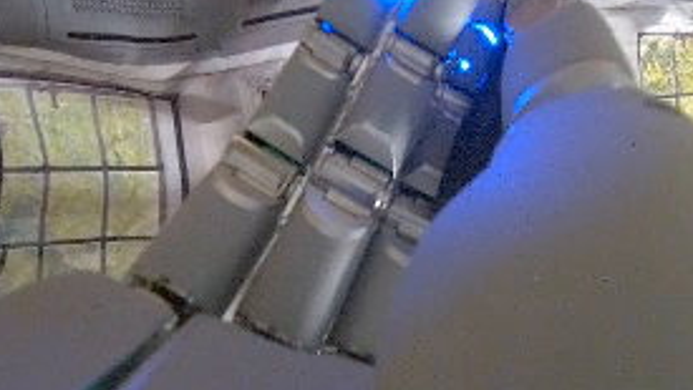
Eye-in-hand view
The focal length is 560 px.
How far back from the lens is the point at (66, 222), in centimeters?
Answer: 55.9 centimetres
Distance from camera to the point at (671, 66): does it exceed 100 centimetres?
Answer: no
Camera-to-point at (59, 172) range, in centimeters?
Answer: 58.1 centimetres
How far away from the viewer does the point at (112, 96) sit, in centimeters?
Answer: 57.9 centimetres
